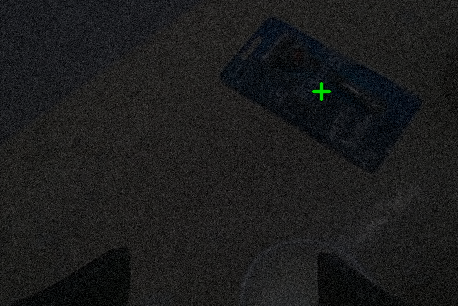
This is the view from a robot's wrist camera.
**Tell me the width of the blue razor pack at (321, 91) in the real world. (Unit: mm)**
Best guess: 90 mm.

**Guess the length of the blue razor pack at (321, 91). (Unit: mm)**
It's about 199 mm long.

